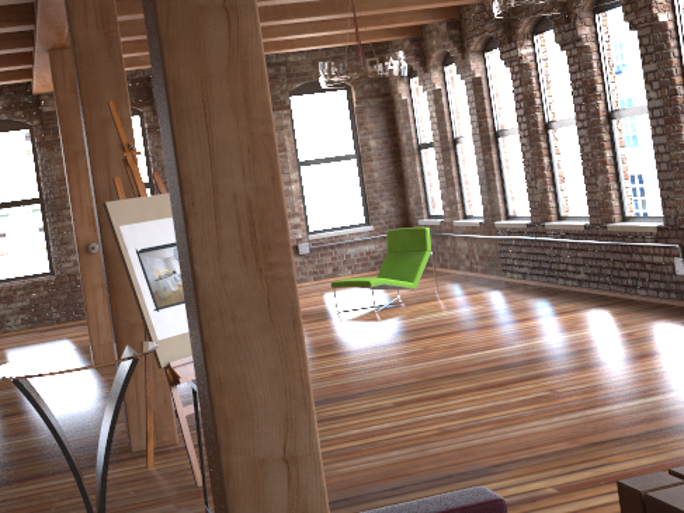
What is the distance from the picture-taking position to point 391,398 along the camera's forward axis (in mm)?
8379

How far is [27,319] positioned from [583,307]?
829cm

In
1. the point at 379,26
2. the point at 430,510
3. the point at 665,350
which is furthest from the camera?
the point at 379,26

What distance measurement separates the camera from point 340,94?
58.4 ft

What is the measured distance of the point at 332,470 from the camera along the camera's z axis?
6.66 metres

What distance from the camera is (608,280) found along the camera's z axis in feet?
38.9

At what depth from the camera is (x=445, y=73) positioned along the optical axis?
15.8m

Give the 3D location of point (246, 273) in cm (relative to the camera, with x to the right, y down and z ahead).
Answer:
(-27, 5, 354)

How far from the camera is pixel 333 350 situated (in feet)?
35.9

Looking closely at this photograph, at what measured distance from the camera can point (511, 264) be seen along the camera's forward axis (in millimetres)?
14242

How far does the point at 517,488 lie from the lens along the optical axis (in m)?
5.77

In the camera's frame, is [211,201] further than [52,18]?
No

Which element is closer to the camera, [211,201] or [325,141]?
[211,201]

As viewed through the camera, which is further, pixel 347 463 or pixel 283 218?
pixel 347 463

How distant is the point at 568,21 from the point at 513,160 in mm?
2725

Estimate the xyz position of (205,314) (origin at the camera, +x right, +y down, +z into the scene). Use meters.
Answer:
(-0.38, 0.16, 3.51)

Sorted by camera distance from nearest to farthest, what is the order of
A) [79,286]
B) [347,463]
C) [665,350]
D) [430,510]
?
[430,510], [347,463], [665,350], [79,286]

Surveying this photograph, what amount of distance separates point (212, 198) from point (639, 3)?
7627mm

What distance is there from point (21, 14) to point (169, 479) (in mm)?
5036

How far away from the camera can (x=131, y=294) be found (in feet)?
25.7

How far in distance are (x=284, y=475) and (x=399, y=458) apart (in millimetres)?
3161

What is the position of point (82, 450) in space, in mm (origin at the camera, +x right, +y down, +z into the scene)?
(-1672, 1242, 8192)

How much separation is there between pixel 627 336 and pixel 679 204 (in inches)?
60.6
